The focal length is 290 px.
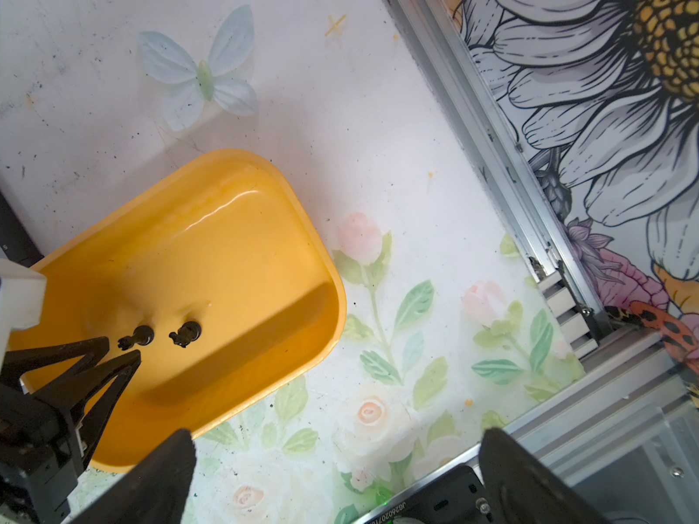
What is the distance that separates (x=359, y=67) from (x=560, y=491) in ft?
0.98

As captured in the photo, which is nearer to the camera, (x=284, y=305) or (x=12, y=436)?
(x=12, y=436)

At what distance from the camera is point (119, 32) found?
0.864 ft

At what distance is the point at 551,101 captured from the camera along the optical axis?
26.9cm

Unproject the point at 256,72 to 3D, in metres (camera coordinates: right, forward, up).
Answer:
(-0.085, 0.270, 0.159)

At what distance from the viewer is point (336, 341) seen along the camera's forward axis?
214mm

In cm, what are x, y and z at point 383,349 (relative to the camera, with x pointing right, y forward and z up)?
(3.3, 28.5, -8.1)

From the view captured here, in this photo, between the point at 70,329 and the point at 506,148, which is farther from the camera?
the point at 506,148

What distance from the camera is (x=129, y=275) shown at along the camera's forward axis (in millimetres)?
267

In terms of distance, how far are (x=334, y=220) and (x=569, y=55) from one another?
0.703ft

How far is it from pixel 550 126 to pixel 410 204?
14.3cm

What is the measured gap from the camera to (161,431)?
0.811ft

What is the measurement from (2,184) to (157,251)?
157 mm

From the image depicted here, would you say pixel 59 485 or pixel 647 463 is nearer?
pixel 59 485

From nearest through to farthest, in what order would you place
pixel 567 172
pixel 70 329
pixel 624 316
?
1. pixel 70 329
2. pixel 567 172
3. pixel 624 316

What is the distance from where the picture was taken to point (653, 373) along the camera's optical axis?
0.984 ft

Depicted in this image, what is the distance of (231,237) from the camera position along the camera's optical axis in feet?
0.89

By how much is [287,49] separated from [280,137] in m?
0.07

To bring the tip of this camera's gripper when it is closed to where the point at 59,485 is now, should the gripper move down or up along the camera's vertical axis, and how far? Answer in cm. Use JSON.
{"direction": "down", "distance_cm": 5.9}

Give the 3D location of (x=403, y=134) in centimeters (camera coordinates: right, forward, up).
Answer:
(4.9, 27.8, 10.9)

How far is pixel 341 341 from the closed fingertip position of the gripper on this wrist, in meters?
0.19

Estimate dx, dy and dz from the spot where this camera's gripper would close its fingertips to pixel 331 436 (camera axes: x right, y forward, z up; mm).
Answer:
(-13, 195, -110)

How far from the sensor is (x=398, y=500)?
25.3 cm

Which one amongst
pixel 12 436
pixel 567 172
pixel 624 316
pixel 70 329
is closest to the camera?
pixel 12 436

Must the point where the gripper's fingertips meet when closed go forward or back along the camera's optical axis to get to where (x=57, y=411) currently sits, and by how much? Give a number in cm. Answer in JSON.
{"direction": "forward", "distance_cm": 6.6}

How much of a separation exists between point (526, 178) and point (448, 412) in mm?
248

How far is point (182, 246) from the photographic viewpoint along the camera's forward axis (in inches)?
10.54
